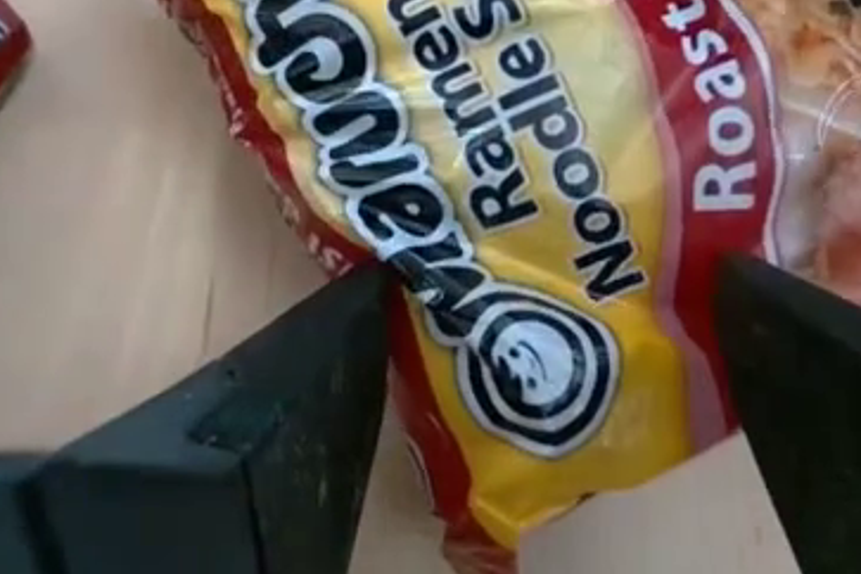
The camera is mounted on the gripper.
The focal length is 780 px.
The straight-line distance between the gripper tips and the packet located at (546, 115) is 2.8 cm.
